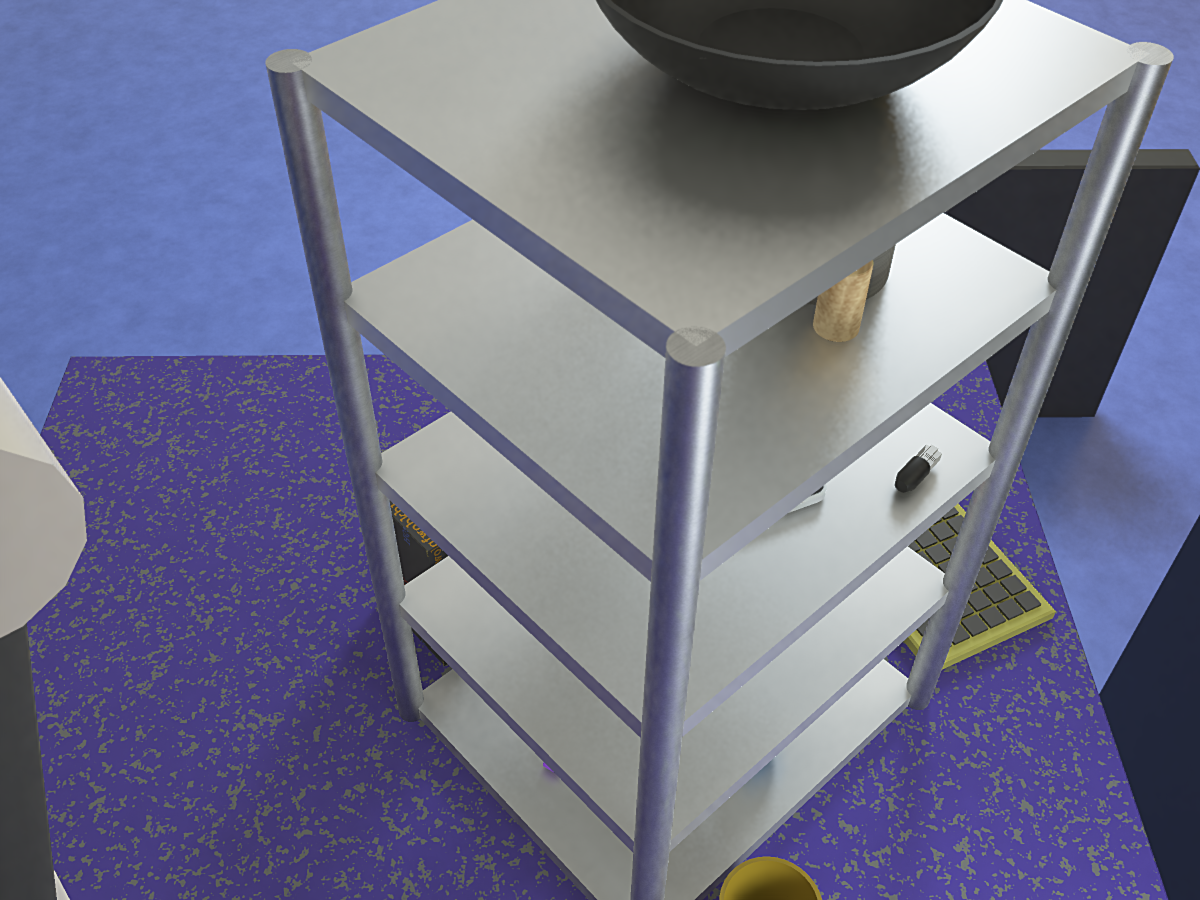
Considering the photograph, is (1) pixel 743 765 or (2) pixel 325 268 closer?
(2) pixel 325 268

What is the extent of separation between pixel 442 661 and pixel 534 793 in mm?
149

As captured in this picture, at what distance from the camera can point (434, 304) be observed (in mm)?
685

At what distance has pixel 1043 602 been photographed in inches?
42.26

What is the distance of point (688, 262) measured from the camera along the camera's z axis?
1.601 ft

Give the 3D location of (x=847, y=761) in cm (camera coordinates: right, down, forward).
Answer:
(19.4, 24.4, 98.0)

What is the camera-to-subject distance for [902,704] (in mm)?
1002

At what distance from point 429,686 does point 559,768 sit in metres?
0.23

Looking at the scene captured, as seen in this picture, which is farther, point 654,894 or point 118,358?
point 118,358

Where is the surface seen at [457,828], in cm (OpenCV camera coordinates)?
(-10.8, 28.6, 94.2)

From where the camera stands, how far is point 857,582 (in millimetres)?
743

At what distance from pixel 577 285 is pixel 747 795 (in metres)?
0.57

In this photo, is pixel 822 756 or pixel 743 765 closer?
pixel 743 765

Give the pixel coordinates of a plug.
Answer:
(917, 468)

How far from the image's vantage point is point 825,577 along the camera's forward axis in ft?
2.41

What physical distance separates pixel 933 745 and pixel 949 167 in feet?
1.95

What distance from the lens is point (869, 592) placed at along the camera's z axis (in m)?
0.90

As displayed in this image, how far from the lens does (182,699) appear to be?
40.01 inches
